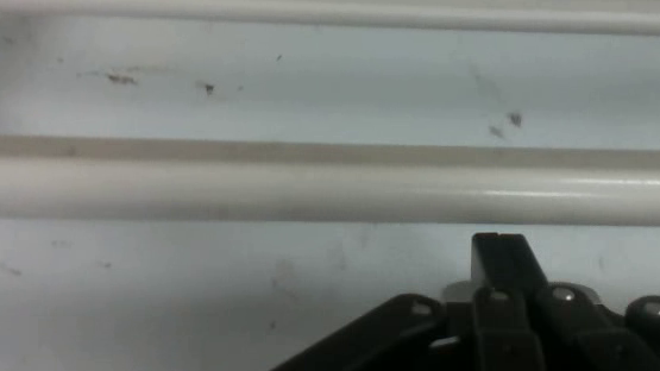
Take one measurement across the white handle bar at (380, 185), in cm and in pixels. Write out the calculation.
Actual size ≈ 1.8 cm
Edge pixels: (380, 146), (380, 221)
Apparent size = 221 - 146 = 75 px
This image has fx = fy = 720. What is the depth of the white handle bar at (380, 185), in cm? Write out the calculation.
Depth = focal length × actual size / apparent size = 720 × 1.8 / 75 = 17.3 cm
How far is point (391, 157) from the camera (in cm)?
16.8
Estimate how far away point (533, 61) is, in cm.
31.9
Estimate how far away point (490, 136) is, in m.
0.296
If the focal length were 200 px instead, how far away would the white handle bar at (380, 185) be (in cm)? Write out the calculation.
Depth = focal length × actual size / apparent size = 200 × 1.8 / 75 = 4.8 cm
